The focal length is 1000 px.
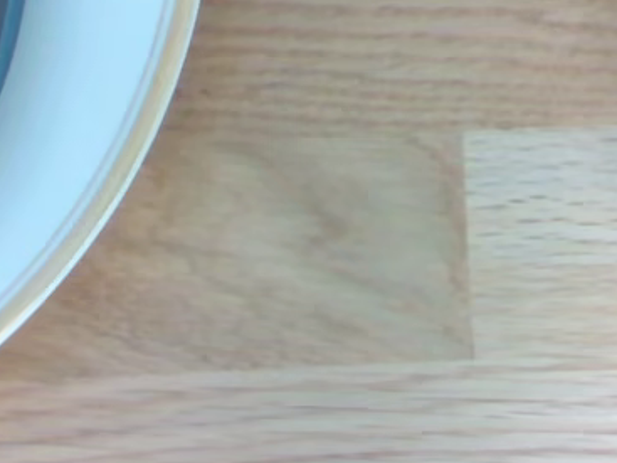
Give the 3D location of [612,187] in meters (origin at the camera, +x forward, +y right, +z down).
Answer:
(0.218, 0.067, -0.010)

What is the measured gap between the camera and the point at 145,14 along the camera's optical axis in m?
0.21

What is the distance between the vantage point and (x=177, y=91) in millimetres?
228

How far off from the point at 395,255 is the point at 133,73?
6.7 centimetres

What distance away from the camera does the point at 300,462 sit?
0.720 ft

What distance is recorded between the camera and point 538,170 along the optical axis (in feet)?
0.72

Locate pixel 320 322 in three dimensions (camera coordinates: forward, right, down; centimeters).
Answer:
(22.1, 0.3, 2.0)

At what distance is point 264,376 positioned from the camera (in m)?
0.22

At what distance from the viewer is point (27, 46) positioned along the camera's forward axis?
8.39 inches

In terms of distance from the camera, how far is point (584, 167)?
21.9 centimetres

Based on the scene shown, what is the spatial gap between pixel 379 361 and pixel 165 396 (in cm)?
4.7

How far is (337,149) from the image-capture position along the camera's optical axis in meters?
0.22

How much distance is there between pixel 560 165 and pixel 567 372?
0.05m

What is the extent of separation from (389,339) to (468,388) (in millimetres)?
20

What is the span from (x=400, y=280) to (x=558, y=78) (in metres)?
0.06

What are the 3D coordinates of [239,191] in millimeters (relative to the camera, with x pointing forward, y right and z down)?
(225, -15, -9)

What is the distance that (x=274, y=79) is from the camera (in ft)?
0.74

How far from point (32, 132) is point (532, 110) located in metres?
0.11
